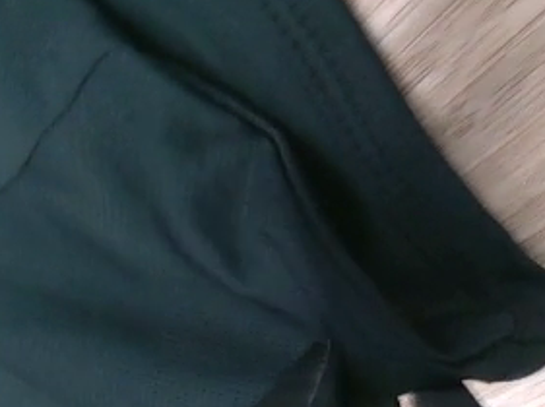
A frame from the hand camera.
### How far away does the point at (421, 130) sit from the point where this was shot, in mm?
~136 mm

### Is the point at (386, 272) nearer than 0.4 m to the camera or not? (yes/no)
yes

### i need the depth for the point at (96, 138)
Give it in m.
~0.168 m

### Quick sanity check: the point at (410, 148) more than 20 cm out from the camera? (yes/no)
no

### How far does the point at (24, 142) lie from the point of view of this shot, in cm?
~17.9 cm

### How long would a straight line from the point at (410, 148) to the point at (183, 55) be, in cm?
~4.8 cm

